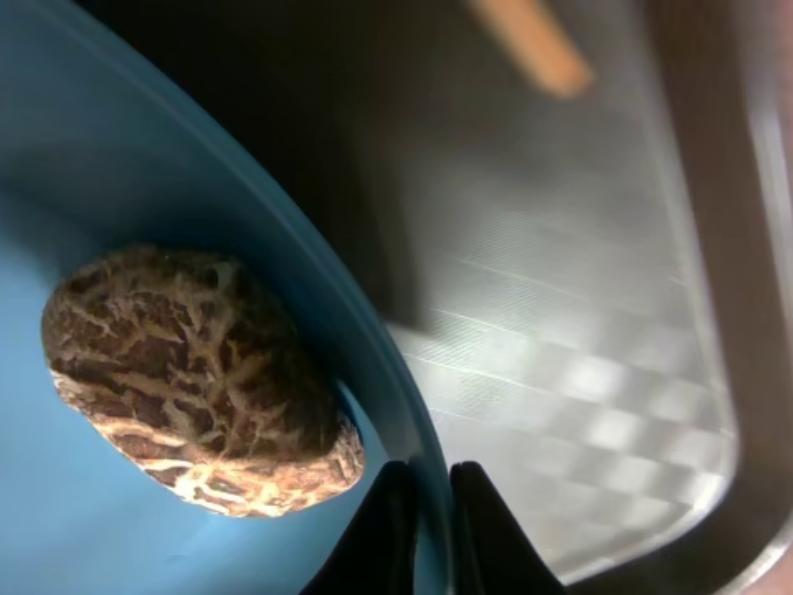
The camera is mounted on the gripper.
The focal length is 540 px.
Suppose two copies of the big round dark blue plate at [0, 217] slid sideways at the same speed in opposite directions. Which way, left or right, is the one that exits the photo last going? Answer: right
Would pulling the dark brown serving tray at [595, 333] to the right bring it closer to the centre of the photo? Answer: no
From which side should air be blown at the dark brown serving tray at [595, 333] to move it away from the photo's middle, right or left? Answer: left
